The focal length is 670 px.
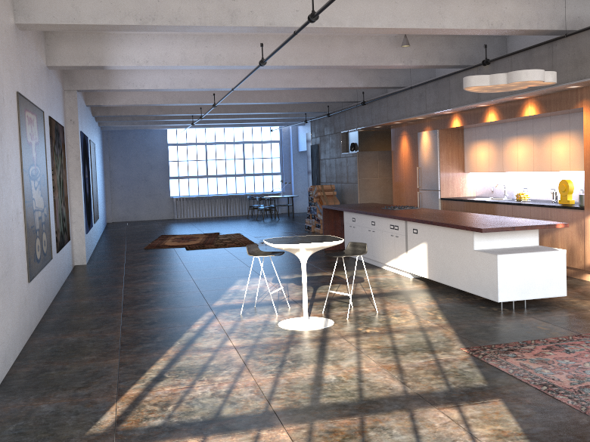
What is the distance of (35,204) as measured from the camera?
8279 millimetres

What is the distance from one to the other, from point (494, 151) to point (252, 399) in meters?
9.00

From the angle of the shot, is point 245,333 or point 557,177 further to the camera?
point 557,177

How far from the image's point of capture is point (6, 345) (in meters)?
6.03

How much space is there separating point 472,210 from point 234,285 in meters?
4.91

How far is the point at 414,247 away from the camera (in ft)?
32.6

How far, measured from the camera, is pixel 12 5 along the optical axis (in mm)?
7287

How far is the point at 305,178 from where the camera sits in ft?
89.9

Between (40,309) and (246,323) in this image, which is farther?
(40,309)

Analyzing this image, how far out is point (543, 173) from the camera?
38.0ft

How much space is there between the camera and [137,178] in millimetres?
26166

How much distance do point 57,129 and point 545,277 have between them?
26.3 feet

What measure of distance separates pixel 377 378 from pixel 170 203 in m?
21.9

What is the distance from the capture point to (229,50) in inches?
427

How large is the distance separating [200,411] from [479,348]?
2750 mm

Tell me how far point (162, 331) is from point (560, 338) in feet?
13.5

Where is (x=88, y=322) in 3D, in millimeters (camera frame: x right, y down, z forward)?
(-2471, 1210, 8001)

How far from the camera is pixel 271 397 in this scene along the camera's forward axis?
511cm

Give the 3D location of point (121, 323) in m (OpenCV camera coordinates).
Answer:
(-2.23, 1.31, 8.60)

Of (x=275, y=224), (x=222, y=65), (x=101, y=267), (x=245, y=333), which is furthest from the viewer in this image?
(x=275, y=224)

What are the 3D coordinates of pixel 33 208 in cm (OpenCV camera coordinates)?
(-316, -15, 807)

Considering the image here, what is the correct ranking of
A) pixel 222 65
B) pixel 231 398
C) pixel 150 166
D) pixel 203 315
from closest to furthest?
pixel 231 398 < pixel 203 315 < pixel 222 65 < pixel 150 166

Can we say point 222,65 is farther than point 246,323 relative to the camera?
Yes
